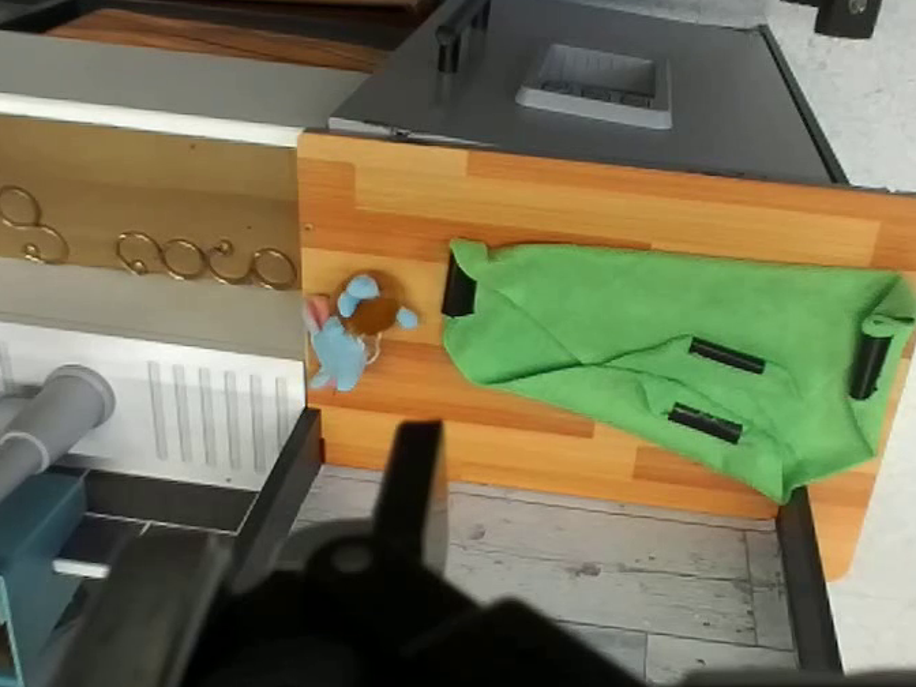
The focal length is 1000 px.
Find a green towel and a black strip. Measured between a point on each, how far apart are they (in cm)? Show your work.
Green towel: at (586, 333), depth ≈ 65.2 cm
Black strip: at (683, 415), depth ≈ 64.8 cm
Offset across the image ≈ 8.2 cm
Depth offset = 65.2 - 64.8 = 0.4 cm
Distance = √(offset across the image² + depth offset²) = √(8.2² + 0.4²) = 8.2 cm
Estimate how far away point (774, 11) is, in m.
1.070
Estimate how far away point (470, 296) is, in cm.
65.5
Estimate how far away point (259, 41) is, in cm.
88.9
